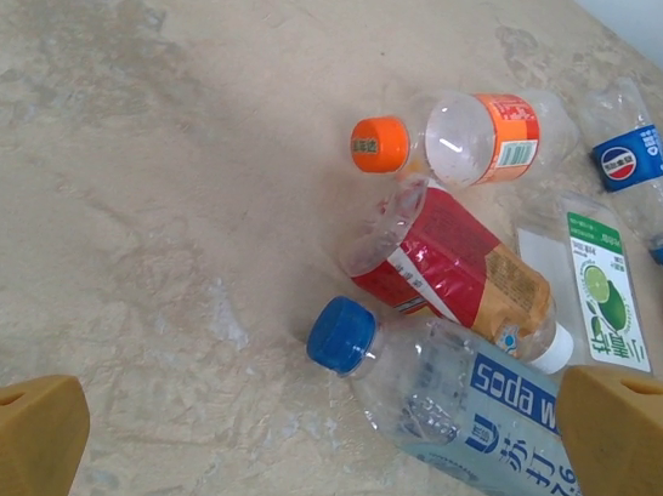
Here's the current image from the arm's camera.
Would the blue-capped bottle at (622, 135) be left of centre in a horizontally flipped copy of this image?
Yes
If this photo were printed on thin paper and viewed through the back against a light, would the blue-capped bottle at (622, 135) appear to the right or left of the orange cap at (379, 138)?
Left
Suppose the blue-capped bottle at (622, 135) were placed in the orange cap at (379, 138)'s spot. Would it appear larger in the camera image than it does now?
Yes
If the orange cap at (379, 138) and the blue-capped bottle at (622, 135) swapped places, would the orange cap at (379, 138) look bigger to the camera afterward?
No
